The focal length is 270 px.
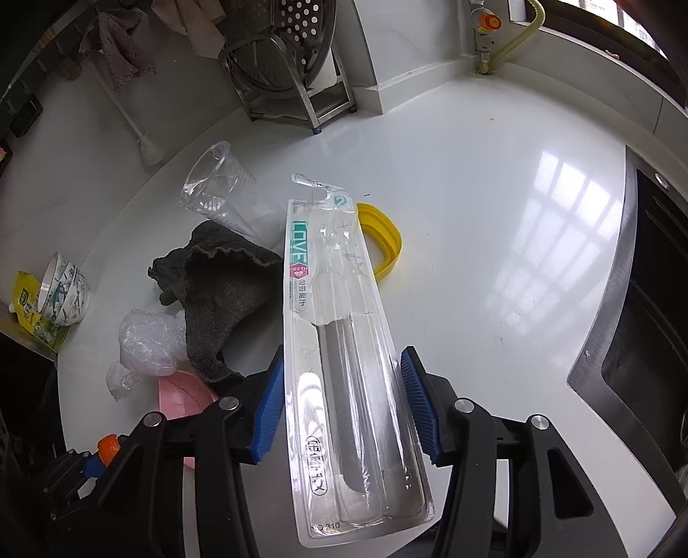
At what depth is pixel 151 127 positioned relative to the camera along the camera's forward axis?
316 millimetres

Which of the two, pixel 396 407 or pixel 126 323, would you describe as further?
pixel 126 323

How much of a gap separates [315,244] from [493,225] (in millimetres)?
146

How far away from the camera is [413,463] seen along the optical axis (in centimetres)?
7.7

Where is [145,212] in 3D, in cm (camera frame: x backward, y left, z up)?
(-38.1, 36.7, 12.9)

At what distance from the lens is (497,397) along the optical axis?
128 millimetres

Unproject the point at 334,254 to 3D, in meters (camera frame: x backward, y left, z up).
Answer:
(-0.133, 0.005, 0.012)

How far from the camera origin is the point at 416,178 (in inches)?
9.16

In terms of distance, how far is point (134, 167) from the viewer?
1.098 ft

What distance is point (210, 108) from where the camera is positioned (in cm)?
37.2

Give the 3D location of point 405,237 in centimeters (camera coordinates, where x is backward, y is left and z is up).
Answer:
(-20.1, -4.8, 3.2)

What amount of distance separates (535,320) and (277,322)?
0.604ft

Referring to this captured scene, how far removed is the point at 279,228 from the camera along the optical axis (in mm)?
239

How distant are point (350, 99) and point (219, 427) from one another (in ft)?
1.31

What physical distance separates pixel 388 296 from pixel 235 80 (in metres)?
0.47

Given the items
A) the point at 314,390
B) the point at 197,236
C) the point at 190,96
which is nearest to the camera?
the point at 314,390

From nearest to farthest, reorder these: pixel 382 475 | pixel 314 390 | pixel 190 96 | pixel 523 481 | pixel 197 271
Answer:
pixel 523 481, pixel 382 475, pixel 314 390, pixel 197 271, pixel 190 96

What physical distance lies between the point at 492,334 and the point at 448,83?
1.427 ft

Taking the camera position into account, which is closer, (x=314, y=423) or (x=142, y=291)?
(x=314, y=423)

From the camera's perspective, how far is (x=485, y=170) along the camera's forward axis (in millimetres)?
218

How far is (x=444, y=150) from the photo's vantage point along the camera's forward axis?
0.809 ft

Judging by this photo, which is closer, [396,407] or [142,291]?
[396,407]

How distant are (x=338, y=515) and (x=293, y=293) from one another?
3.71 inches
